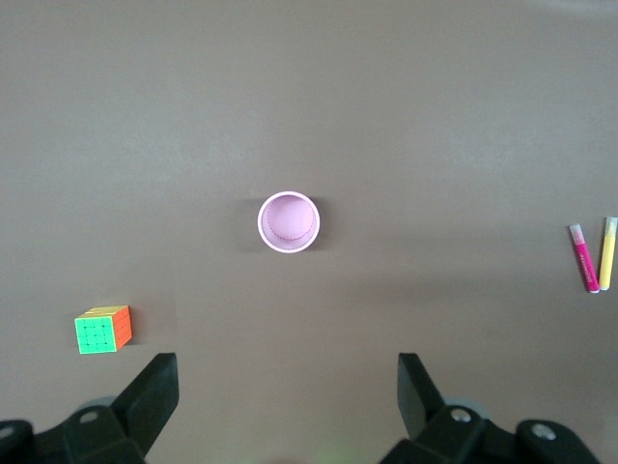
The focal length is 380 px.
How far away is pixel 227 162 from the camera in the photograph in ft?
2.043

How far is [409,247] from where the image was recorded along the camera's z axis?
65.3cm

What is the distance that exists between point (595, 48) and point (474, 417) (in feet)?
2.492

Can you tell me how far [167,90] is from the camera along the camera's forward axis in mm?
604

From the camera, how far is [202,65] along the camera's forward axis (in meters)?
0.601

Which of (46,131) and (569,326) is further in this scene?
(569,326)

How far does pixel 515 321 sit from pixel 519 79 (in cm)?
42.1

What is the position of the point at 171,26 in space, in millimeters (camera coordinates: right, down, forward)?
(-223, -333, 591)

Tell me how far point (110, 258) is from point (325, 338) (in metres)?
0.398

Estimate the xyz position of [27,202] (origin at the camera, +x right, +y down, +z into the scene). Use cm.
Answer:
(-47.4, -5.6, 61.9)

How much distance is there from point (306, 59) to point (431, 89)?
0.211 m

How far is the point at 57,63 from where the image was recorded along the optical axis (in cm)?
59.2

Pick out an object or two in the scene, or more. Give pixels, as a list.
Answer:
- yellow pen (606, 252)

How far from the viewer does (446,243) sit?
0.654 m

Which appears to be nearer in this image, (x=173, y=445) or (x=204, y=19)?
(x=204, y=19)

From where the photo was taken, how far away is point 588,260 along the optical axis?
0.655 metres

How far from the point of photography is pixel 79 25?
1.924 feet

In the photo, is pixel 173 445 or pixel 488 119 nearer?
pixel 488 119
